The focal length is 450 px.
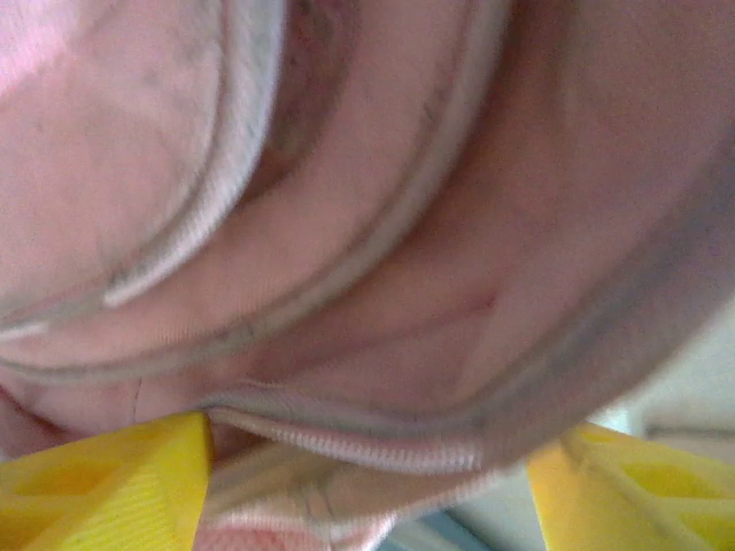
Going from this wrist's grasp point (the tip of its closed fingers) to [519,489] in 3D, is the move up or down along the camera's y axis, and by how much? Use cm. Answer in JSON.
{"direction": "down", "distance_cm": 3.7}

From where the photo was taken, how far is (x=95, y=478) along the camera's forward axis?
73 millimetres

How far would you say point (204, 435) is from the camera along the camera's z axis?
0.298ft

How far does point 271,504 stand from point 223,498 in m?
0.01

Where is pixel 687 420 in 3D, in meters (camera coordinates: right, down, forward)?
(0.078, 0.035, 0.109)

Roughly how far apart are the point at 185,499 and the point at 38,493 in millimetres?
25

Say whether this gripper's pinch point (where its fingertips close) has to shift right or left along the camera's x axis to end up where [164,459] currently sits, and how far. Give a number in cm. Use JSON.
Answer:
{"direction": "left", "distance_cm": 3.5}

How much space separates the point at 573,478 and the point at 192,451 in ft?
0.23

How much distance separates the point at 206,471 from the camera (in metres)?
0.09

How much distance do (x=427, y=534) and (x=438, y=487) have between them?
0.11 meters

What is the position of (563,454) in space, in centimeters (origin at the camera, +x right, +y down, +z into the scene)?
(3.5, 3.2, 8.0)

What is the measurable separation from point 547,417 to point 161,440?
0.207 feet

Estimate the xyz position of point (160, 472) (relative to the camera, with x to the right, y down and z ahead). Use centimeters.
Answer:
(-3.4, 3.2, 7.3)

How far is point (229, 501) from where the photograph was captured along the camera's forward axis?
0.296 feet

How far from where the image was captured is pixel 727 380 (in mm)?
99

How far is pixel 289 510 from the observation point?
87 mm

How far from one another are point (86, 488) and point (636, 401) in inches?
4.73

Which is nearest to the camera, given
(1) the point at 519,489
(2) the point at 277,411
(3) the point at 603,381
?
(3) the point at 603,381

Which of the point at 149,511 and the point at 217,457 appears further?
the point at 217,457

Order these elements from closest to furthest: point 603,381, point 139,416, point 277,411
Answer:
point 603,381 < point 277,411 < point 139,416

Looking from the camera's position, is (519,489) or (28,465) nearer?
(28,465)

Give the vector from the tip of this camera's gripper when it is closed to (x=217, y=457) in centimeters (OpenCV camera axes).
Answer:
(-3.4, 0.6, 0.4)

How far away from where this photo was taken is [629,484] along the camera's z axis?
6.4 cm

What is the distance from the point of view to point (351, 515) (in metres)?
0.08

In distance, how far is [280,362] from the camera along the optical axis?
9.0 cm

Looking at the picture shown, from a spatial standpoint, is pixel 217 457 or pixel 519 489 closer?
pixel 217 457

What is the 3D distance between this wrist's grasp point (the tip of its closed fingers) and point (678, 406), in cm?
7.5
